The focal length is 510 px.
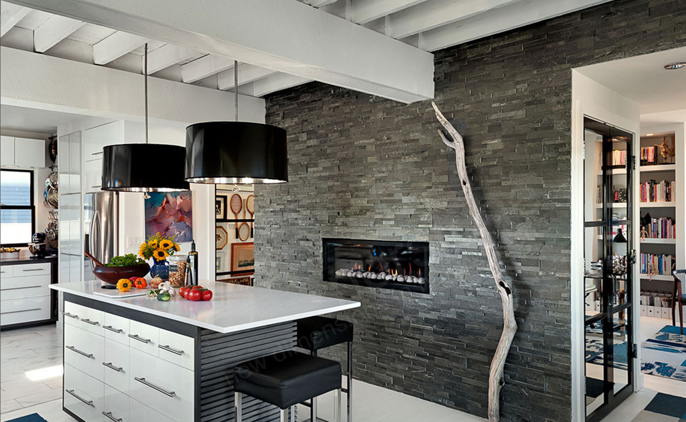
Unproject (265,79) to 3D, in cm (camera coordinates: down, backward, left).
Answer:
(-123, -473, 72)

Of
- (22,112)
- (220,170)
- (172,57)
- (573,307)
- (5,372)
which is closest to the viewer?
(220,170)

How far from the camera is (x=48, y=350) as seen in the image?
5.43m

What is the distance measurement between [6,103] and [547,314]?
13.0 ft

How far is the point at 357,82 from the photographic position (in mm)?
3273

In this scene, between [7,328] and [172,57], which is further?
[7,328]

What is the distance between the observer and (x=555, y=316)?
316cm

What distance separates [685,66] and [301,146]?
3.04 meters

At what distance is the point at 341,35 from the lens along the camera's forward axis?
3.10m

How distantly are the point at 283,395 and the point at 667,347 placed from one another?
479 cm

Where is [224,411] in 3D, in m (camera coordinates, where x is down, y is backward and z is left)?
(1.08, -2.71, 0.64)

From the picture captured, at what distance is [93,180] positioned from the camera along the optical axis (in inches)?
225

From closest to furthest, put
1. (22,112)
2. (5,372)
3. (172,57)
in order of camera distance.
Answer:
(172,57) → (5,372) → (22,112)

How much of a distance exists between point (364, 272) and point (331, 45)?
2000 millimetres

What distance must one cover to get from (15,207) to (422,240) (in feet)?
20.1

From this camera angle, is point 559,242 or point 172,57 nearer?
point 559,242

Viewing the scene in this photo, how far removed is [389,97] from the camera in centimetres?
366

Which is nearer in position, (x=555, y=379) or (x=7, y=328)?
(x=555, y=379)

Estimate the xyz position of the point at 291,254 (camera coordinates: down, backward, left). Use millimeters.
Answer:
(422, -4887, 496)

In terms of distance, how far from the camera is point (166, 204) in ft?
18.0

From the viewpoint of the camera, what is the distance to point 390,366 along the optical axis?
4.08 metres

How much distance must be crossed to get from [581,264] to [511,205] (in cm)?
57

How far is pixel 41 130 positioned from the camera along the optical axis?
6.95 meters
